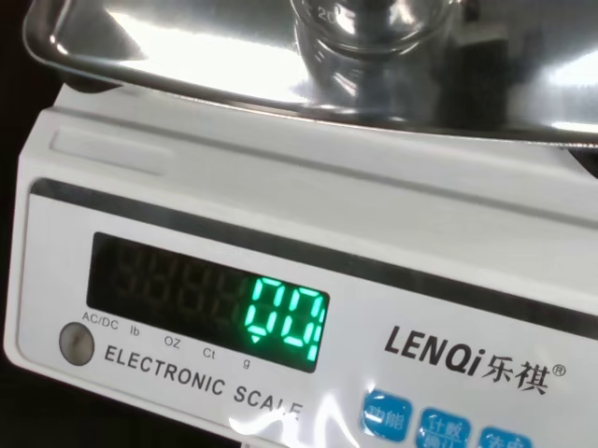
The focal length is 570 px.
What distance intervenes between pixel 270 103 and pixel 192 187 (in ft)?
0.12

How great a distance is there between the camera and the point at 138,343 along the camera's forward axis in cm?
18.1

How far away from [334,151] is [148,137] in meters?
0.06

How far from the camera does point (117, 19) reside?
0.17 m

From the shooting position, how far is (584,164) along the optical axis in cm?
15.0

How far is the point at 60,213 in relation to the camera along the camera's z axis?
0.18 m

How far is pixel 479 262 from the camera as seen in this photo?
0.15 meters

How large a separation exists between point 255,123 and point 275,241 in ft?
0.13

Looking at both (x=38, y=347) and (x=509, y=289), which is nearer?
(x=509, y=289)

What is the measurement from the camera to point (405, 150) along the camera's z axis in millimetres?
167

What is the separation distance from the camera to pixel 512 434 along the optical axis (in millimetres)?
154

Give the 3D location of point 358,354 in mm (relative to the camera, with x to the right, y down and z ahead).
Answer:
(16, 37, 163)

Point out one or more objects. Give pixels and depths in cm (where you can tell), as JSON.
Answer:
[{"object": "white electronic balance", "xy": [280, 243], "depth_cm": 16.6}, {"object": "small clear glass beaker", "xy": [374, 42]}]

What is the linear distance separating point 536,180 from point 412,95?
0.138 ft

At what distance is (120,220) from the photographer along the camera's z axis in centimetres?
17.8

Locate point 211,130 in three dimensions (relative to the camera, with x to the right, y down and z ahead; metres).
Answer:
(-0.028, -0.030, 0.179)
